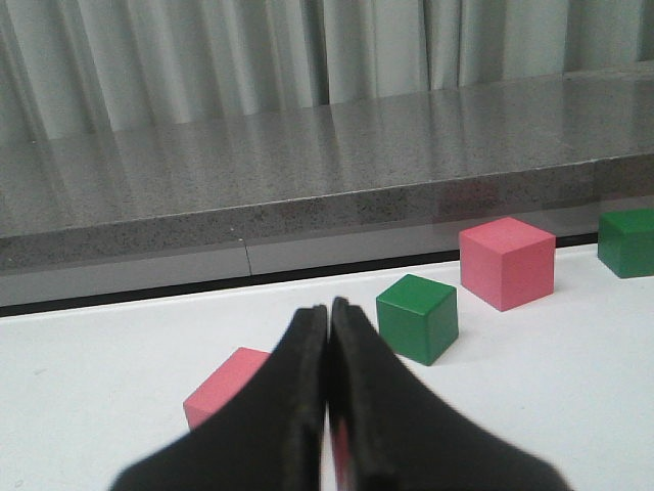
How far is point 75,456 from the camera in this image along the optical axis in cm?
37.2

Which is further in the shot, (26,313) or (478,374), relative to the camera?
(26,313)

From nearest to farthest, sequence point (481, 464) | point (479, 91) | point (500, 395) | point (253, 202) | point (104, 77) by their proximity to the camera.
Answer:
point (481, 464) < point (500, 395) < point (253, 202) < point (479, 91) < point (104, 77)

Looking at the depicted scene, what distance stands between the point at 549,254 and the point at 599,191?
0.126m

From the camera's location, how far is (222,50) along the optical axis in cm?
111.9

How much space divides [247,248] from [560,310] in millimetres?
322

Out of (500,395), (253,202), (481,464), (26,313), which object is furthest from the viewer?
(26,313)

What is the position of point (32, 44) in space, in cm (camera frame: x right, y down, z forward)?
(-62.5, -37.6, 106.7)

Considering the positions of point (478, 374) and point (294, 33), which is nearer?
point (478, 374)

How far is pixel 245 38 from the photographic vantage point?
3.573 feet

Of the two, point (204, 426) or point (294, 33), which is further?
point (294, 33)

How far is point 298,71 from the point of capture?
1118 mm

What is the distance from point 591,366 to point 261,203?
337mm

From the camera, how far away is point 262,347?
46.4 centimetres

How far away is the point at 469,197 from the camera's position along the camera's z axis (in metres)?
0.531

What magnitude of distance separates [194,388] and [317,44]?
875mm

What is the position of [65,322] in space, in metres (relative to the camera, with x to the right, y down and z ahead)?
(-0.287, 0.109, 0.553)

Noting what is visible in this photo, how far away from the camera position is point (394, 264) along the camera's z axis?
0.576 m

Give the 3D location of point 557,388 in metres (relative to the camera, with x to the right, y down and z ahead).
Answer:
(0.167, 0.120, 0.367)

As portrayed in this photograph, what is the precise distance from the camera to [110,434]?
15.28 inches

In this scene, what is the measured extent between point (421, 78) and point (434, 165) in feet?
1.971

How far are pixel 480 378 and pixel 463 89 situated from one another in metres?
0.826

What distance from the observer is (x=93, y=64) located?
43.35 inches
